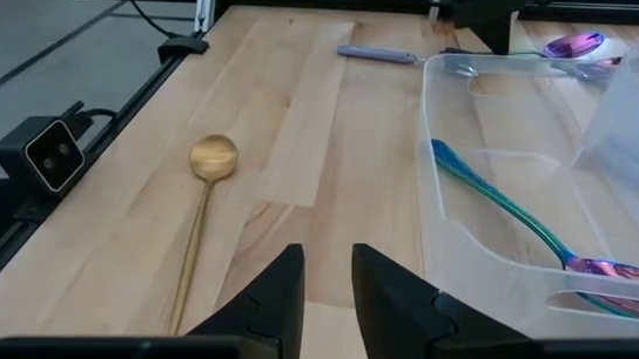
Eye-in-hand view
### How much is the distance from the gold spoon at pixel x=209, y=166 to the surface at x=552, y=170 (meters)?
~0.280 m

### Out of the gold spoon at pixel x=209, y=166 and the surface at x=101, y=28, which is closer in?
The gold spoon at pixel x=209, y=166 is in front.

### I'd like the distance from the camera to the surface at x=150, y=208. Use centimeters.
Approximately 28.1 cm.

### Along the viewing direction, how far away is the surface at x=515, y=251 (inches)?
It's 10.3 in away.

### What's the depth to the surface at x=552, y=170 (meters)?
Roughly 0.323 m.

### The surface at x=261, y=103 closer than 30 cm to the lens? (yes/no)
no

